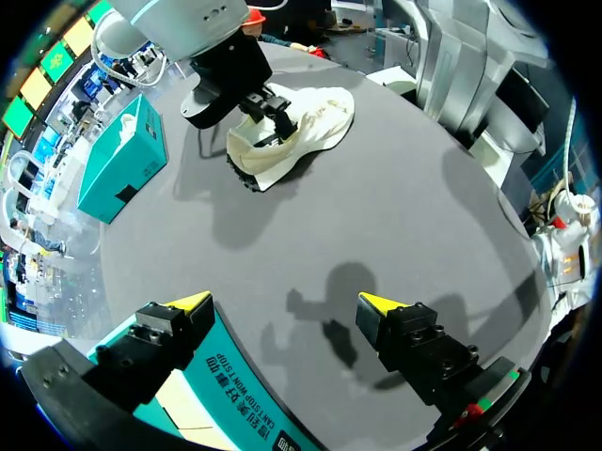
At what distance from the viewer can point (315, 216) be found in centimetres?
31.8

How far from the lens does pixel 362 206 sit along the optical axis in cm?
31.0

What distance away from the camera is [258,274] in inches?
11.89

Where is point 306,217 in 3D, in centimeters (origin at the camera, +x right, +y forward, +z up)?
(1.9, 32.0, 1.2)

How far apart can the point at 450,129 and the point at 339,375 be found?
33.78 inches

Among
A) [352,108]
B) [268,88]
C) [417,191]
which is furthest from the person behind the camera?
[352,108]

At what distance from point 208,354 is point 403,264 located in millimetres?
301

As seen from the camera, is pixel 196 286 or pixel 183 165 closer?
pixel 196 286

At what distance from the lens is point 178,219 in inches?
14.53

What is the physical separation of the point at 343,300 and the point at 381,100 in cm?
46.2

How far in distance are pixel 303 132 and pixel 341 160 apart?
90mm

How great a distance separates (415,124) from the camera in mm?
350

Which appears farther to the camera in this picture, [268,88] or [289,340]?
[289,340]

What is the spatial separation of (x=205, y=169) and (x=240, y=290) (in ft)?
0.902

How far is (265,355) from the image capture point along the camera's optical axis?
25.5cm

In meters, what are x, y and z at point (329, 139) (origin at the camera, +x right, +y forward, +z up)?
(0.067, 0.349, 0.162)

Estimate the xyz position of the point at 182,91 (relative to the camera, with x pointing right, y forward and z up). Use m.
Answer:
(-0.486, 0.620, 0.581)

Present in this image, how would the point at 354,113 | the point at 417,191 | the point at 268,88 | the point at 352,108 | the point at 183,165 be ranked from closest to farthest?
the point at 268,88, the point at 417,191, the point at 352,108, the point at 354,113, the point at 183,165

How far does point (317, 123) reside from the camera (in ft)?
1.020

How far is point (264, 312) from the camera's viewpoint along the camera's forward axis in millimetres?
280

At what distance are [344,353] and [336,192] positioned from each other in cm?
25.7

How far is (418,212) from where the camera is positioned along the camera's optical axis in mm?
287

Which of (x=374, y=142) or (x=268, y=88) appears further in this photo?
(x=374, y=142)
